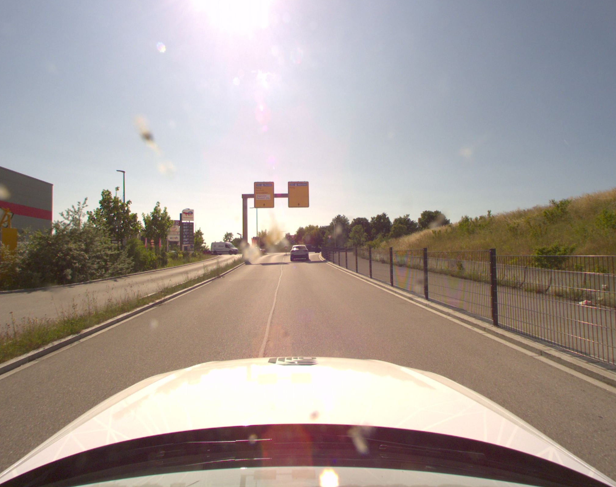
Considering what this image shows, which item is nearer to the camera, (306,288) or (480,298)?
(480,298)

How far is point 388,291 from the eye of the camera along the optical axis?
975 cm

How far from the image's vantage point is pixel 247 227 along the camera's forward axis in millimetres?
33617

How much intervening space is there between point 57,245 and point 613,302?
18.7 meters

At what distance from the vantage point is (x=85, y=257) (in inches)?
531

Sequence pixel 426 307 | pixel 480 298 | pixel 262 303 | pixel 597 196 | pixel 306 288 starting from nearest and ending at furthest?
pixel 426 307 → pixel 262 303 → pixel 480 298 → pixel 306 288 → pixel 597 196

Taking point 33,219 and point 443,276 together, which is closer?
point 443,276

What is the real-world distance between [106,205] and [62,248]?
6.97 metres

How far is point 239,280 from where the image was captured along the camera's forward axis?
14170 millimetres

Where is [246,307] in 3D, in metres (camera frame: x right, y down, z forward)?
(-1.61, 1.64, 7.50)

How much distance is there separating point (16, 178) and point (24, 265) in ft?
74.7

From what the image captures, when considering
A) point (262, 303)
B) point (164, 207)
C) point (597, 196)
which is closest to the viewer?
point (262, 303)

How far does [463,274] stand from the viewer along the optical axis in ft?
45.9

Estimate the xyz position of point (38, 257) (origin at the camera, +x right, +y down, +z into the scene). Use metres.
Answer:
(-11.42, 0.57, 11.69)

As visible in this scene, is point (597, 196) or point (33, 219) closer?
point (597, 196)

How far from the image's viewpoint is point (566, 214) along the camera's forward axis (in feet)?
64.8

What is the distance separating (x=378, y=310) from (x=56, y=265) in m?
14.3

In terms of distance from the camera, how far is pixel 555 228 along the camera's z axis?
1787 cm

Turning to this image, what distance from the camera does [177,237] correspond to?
112 feet

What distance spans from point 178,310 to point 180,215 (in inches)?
1189

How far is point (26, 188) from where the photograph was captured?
2788 cm

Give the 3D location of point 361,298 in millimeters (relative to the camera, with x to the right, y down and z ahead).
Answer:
(1448, 1530, 8316)

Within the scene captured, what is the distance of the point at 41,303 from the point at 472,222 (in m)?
31.6
